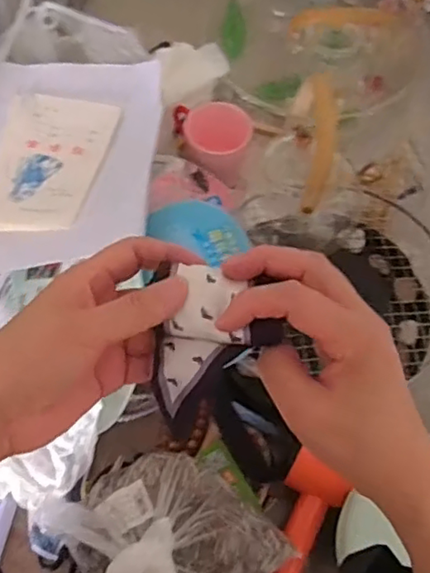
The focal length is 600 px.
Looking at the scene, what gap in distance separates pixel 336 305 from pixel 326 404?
0.048 meters

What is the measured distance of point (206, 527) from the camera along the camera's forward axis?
55.5 cm

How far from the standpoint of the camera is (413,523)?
29.4 centimetres

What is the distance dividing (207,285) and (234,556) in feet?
1.140

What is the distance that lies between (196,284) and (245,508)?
0.336 metres

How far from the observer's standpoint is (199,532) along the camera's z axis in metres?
0.553

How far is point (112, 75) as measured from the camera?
2.507 ft

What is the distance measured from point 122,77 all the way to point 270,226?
284 mm

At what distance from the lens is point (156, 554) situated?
521 mm

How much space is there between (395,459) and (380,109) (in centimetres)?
68.9

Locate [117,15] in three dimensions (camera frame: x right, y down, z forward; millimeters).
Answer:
(-189, -519, 1167)

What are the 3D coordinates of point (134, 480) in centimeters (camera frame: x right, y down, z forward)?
(-8.0, 19.2, 58.2)

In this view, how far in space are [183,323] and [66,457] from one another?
0.353 metres

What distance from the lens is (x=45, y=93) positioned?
2.502 feet

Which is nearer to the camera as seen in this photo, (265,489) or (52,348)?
(52,348)

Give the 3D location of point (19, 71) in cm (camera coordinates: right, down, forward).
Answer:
(-24.1, -26.4, 74.3)

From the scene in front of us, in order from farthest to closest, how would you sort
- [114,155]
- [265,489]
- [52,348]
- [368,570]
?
1. [114,155]
2. [265,489]
3. [368,570]
4. [52,348]

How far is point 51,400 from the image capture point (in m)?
0.290

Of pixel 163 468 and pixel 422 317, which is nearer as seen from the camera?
pixel 163 468

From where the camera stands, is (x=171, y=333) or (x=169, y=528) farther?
(x=169, y=528)

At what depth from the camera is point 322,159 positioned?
552 millimetres

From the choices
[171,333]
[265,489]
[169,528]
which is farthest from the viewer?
[265,489]

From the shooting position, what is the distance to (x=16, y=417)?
28.4 cm
